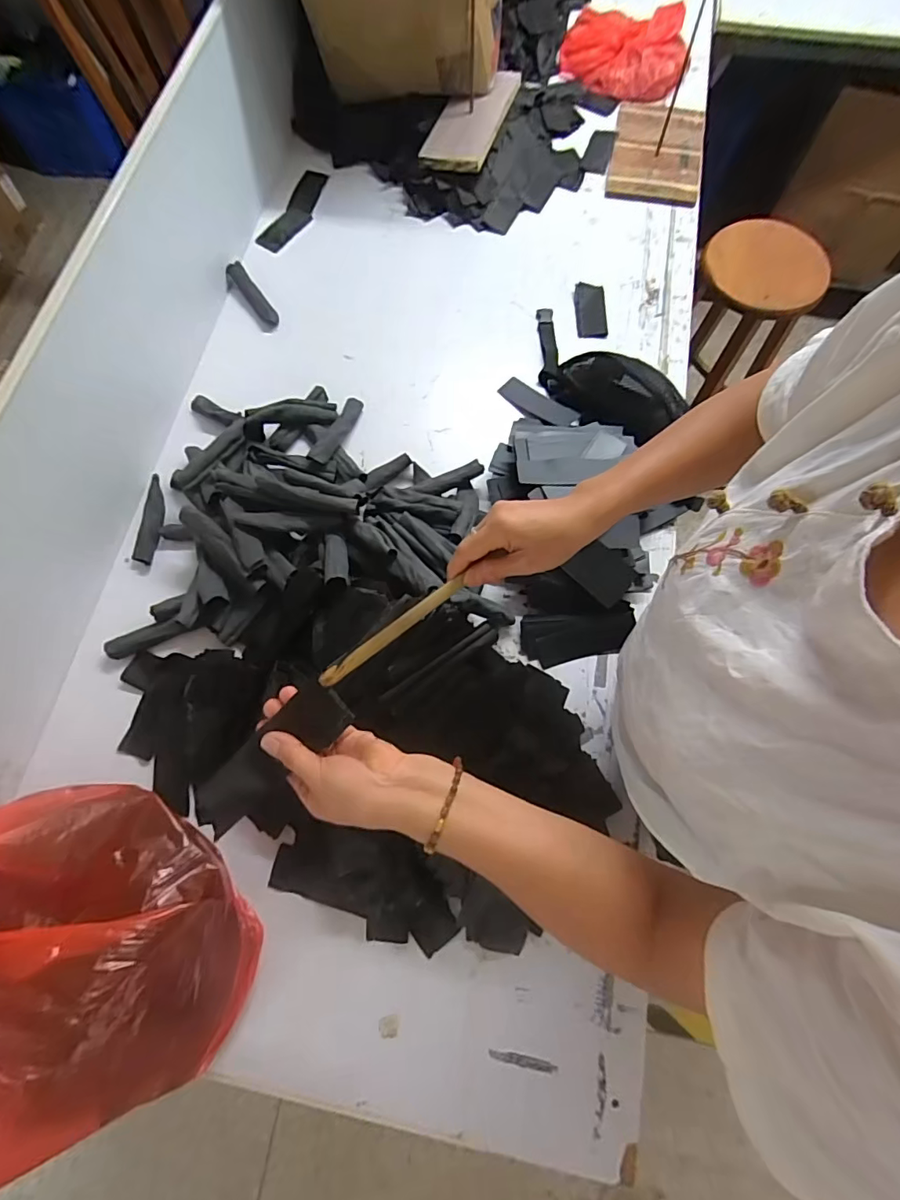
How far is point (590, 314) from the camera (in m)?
0.924
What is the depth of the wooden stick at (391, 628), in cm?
44.0
